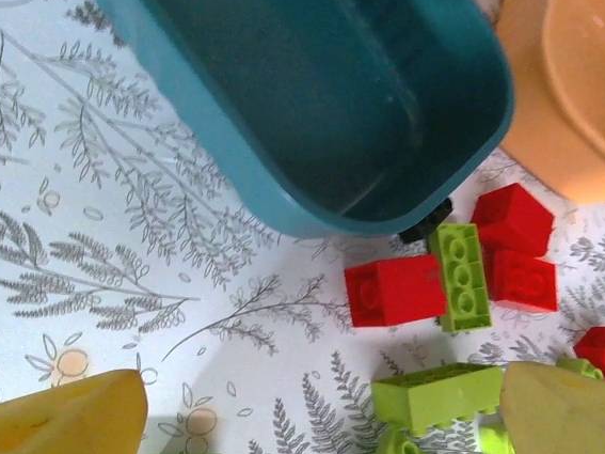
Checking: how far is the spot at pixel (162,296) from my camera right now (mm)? roughly 185mm
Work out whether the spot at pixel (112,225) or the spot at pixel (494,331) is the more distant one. the spot at pixel (494,331)
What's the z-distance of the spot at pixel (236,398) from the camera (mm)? roughly 188mm
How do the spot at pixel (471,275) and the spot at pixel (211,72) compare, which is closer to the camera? the spot at pixel (211,72)
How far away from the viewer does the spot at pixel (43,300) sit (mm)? roughly 166mm
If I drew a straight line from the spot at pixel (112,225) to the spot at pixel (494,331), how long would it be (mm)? roughly 231mm
